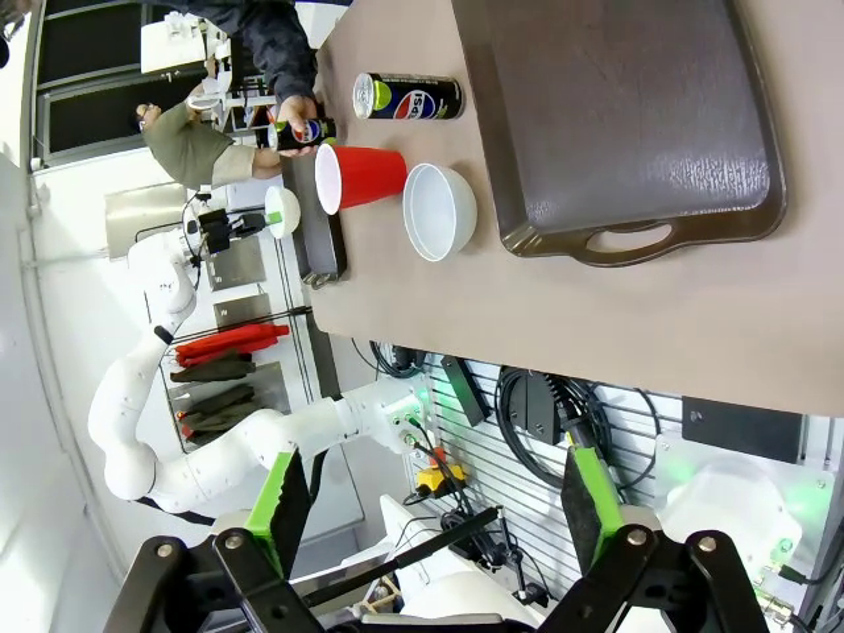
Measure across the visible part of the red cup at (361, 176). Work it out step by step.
Real span ≈ 7.8 cm
Edge pixels: (361, 148), (361, 205)
Apparent span = 205 - 148 = 57 px
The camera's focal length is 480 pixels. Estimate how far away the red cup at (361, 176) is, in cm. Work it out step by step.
Depth = focal length × real span / apparent span = 480 × 7.8 / 57 = 65.7 cm
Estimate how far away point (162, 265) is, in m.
0.871
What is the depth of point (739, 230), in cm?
25.9
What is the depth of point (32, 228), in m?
2.813
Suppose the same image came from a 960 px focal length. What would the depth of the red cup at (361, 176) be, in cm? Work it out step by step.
Depth = focal length × real span / apparent span = 960 × 7.8 / 57 = 131.4 cm
